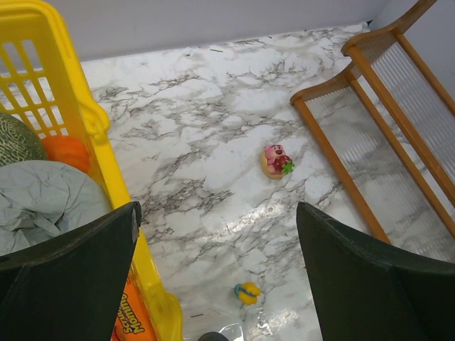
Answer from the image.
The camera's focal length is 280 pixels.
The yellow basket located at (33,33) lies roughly 271 mm from the fingertips.
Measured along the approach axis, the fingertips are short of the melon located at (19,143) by 130 mm.
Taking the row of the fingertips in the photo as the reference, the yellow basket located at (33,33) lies above it.
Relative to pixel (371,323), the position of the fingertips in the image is higher.
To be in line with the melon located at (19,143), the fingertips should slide 216 mm to the left.
